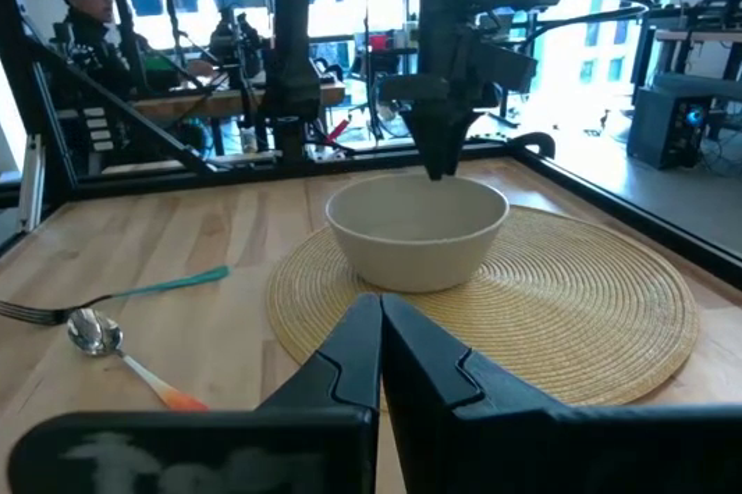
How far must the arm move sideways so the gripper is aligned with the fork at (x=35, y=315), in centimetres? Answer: Best guess: 30.0cm left.
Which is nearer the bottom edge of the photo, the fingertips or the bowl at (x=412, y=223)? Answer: The fingertips are closer to the bottom edge than the bowl at (x=412, y=223).
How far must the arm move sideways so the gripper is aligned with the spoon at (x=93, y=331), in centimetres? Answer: Best guess: 21.6cm left.
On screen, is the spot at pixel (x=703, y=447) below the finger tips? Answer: Yep.
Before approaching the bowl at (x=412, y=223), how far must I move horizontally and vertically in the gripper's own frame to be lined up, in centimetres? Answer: Go 6.2cm right and 10.2cm down.
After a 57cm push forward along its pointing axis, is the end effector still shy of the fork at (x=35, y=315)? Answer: Nope
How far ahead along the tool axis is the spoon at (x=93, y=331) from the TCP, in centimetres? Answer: 21.8cm ahead.
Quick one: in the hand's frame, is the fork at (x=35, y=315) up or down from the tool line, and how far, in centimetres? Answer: Move the gripper 15.3cm down.
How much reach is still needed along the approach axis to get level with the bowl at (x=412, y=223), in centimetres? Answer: Roughly 38.4cm.
